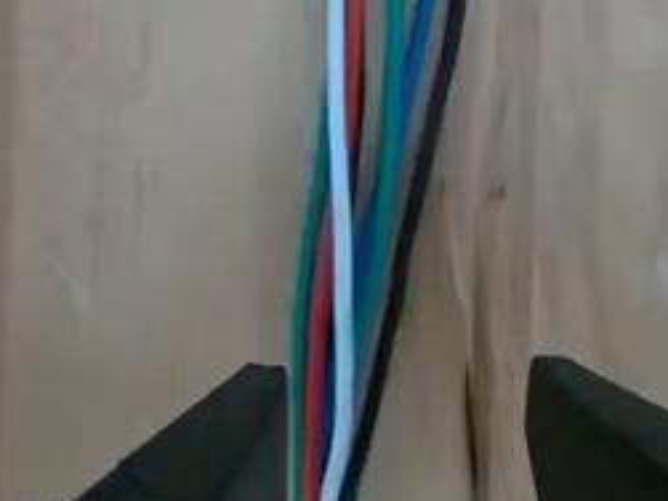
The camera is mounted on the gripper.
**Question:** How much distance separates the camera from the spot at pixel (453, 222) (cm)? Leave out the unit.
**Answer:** 12.7

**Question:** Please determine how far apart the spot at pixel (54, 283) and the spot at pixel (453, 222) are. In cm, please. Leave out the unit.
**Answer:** 5.9

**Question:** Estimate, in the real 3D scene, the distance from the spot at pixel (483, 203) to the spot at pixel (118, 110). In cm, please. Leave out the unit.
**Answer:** 5.5

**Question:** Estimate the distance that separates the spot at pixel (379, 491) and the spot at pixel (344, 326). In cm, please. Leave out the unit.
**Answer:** 2.6

